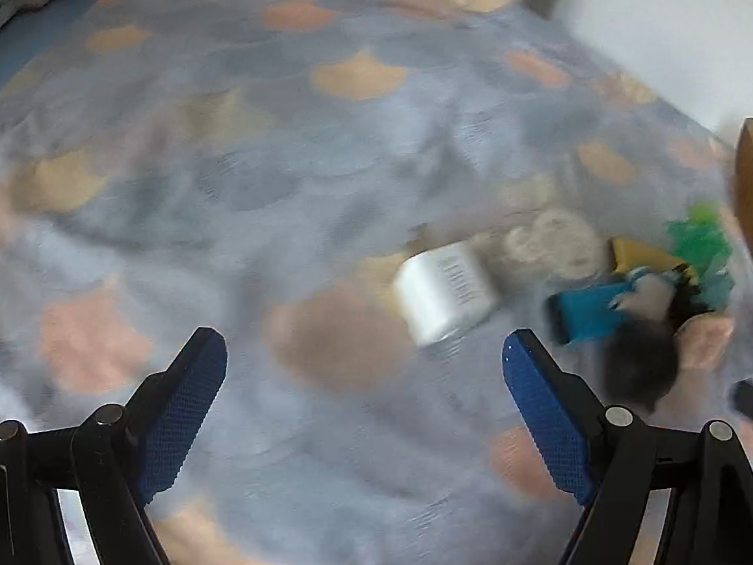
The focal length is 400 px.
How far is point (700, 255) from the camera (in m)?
0.196
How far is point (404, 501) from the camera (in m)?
0.115
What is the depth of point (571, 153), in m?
0.243
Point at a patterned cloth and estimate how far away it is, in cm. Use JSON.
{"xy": [233, 152], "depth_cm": 19.1}
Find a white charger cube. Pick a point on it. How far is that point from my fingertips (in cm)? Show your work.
Where the fingertips would meet: at (359, 328), depth ≈ 13.1 cm
White charger cube: at (446, 293), depth ≈ 13.9 cm
Forward = object depth - fingertip depth = 13.9 - 13.1 = 0.8 cm
Right of the fingertips ≈ 3.1 cm
Down from the fingertips ≈ -1.0 cm
Straight-line distance = sqrt(forward^2 + right^2 + down^2) = sqrt(0.8^2 + 3.1^2 + (-1.0)^2) = 3.4 cm
